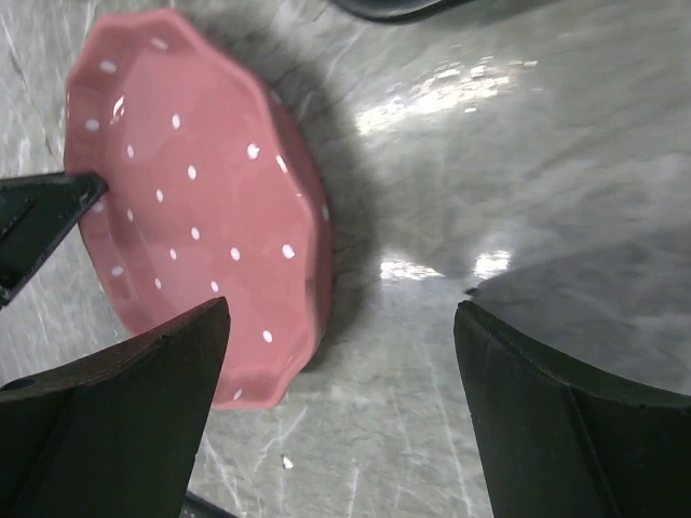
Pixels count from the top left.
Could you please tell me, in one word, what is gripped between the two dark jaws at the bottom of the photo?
Nothing
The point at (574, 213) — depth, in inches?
About 5 in.
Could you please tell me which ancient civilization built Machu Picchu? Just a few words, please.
The Inca civilization
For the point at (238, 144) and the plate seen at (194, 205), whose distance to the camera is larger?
The plate seen at (194, 205).
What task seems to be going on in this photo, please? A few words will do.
Handling a pink dish
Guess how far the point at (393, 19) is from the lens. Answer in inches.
About 4 in.
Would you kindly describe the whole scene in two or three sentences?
A pink dish with a wavy rim and white spots sits on a shiny grey surface with pale streaks. Two dark gripper jaws reach in from the bottom, and another dark, pointed part comes in from the left and overlaps the dish's rim. Part of a rounded black object shows at the top edge, and light reflects off the surface.
